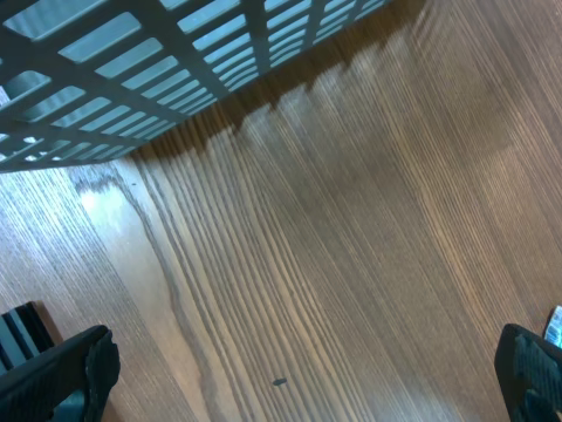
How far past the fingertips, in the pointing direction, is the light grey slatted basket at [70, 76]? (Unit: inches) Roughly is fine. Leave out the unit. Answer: 3
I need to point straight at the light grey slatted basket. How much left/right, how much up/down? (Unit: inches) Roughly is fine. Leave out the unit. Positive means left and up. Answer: (3, 2)
